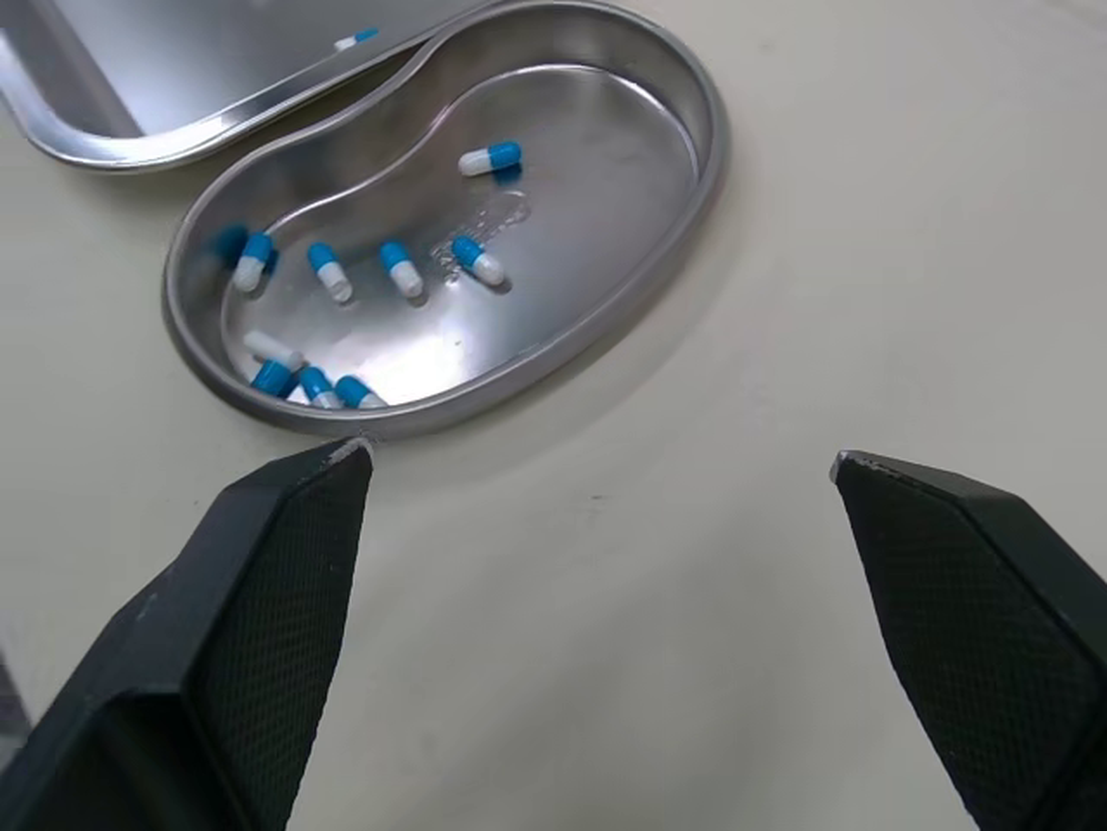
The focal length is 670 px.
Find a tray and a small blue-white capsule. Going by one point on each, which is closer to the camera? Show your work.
Tray: at (613, 111), depth: about 23.7 cm
Small blue-white capsule: at (398, 264), depth: about 20.6 cm
Depths: 20.6 < 23.7
Closer: small blue-white capsule
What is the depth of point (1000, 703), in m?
0.07
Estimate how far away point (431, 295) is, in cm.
20.9
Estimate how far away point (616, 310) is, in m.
0.18
